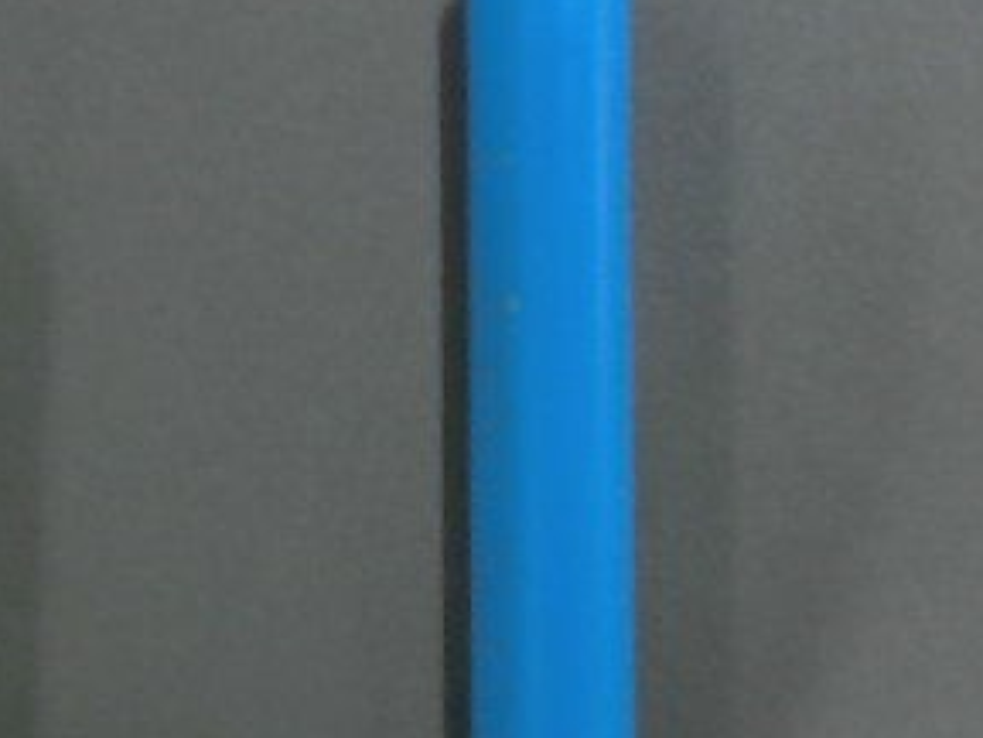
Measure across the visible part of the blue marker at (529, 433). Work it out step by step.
Real size ≈ 1.5 cm
Opposite edges: (473, 434), (630, 433)
Apparent size = sqrt((630 - 473)^2 + (434 - 433)^2) = 157 px
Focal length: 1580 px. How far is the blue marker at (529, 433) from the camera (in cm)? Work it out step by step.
Depth = focal length * real size / apparent size = 1580 * 1.5 / 157 = 15.1 cm
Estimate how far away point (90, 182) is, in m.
0.16
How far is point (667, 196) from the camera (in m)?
0.16
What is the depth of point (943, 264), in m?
0.16
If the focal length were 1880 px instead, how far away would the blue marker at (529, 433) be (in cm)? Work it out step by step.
Depth = focal length * real size / apparent size = 1880 * 1.5 / 157 = 18.0 cm
